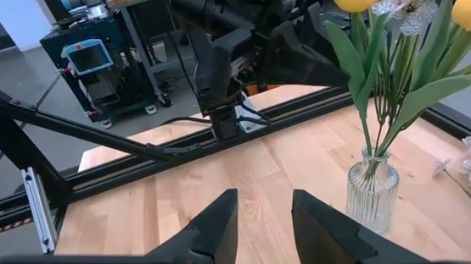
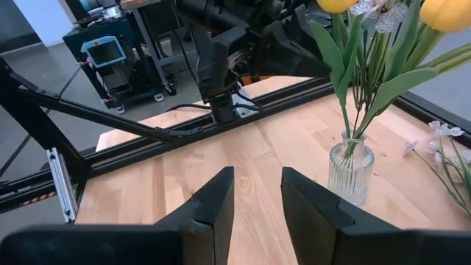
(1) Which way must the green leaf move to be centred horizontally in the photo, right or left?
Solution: left
